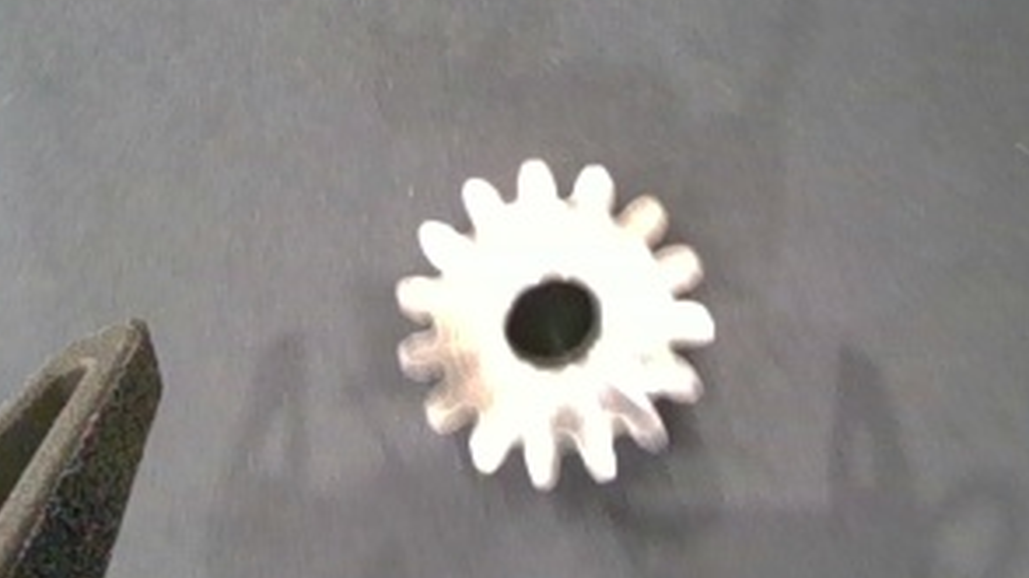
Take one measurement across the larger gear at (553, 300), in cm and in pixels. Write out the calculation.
True size ≈ 4.4 cm
Endpoints: (547, 165), (561, 441)
Apparent size = sqrt((561 - 547)^2 + (441 - 165)^2) = 276 px
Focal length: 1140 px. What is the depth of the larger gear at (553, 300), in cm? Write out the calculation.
Distance = focal length * true size / apparent size = 1140 * 4.4 / 276 = 18.2 cm
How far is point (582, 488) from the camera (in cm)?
21.5
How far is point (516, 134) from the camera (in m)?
0.206
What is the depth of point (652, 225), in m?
0.179
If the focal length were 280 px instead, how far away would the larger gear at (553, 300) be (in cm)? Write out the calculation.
Distance = focal length * true size / apparent size = 280 * 4.4 / 276 = 4.5 cm
